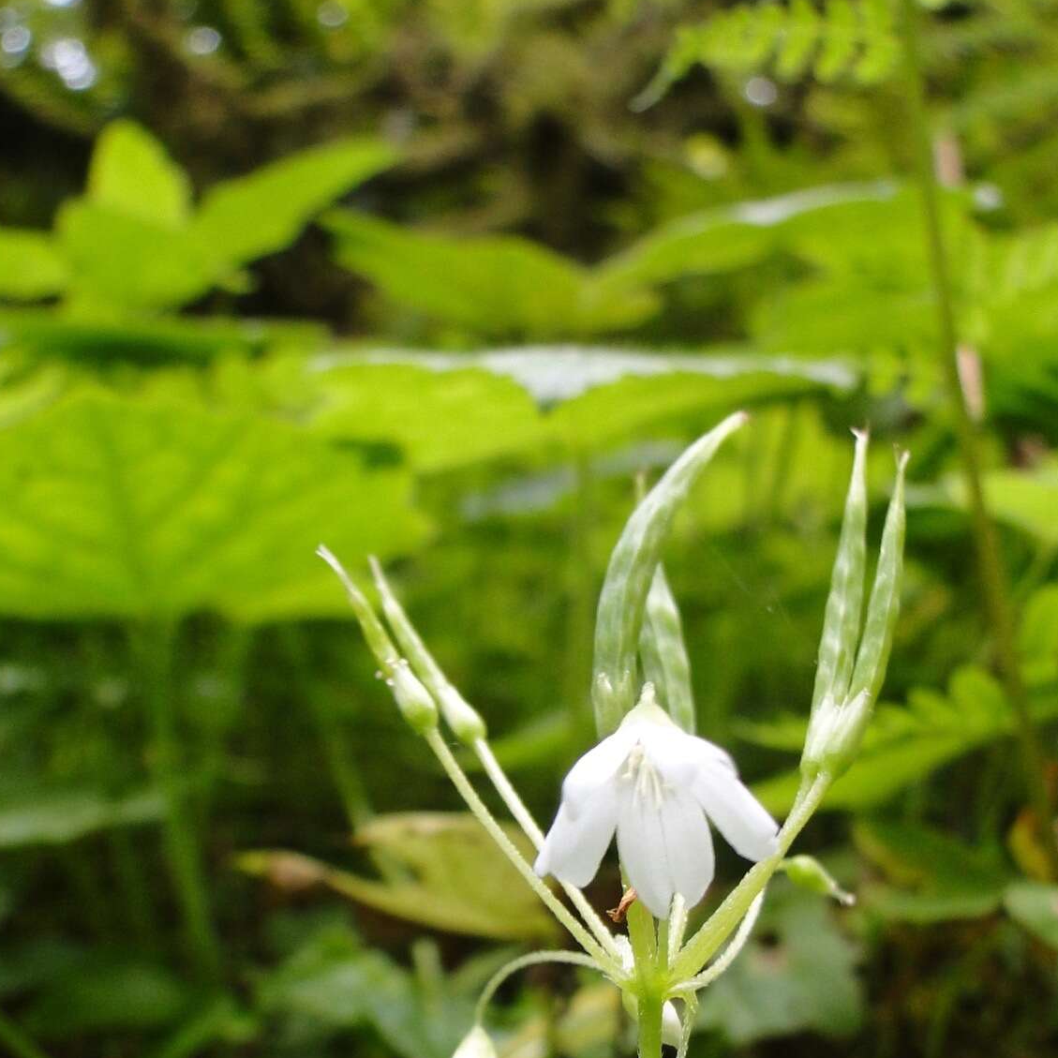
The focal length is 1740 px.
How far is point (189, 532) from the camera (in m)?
0.289
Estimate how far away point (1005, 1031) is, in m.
0.292
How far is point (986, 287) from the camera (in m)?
0.302
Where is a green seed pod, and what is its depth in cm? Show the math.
Pixel: (871, 649)
Opposite edges: (826, 772), (902, 454)
Size in pixels = sqrt((902 - 826)^2 + (772 - 454)^2) = 327 px
Physical size ≈ 2.9 cm
Depth = focal length * physical size / size in pixels = 1740 * 2.9 / 327 = 15.4 cm
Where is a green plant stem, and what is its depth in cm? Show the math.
Pixel: (177, 799)
Opposite edges: (146, 631), (208, 979)
Size in pixels = sqrt((208 - 146)^2 + (979 - 631)^2) = 353 px
Physical size ≈ 6.5 cm
Depth = focal length * physical size / size in pixels = 1740 * 6.5 / 353 = 32.0 cm
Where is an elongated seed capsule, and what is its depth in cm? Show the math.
Pixel: (640, 580)
Opposite edges: (598, 726), (732, 415)
Size in pixels = sqrt((732 - 598)^2 + (726 - 415)^2) = 339 px
Physical size ≈ 2.9 cm
Depth = focal length * physical size / size in pixels = 1740 * 2.9 / 339 = 14.9 cm
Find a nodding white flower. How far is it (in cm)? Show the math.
Pixel: (655, 811)
Opposite edges: (558, 816), (761, 805)
Size in pixels = sqrt((761 - 558)^2 + (816 - 805)^2) = 203 px
Physical size ≈ 1.7 cm
Depth = focal length * physical size / size in pixels = 1740 * 1.7 / 203 = 14.6 cm
